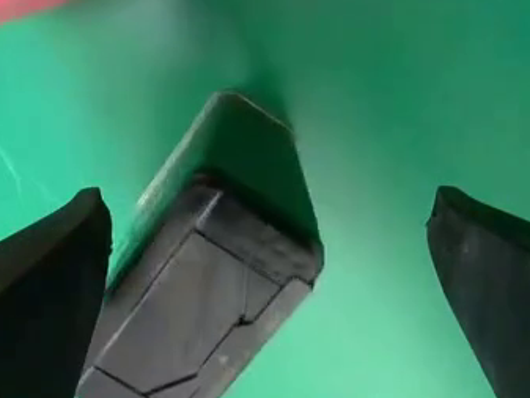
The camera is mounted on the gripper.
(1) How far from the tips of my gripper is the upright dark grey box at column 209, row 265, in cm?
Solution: 1.8
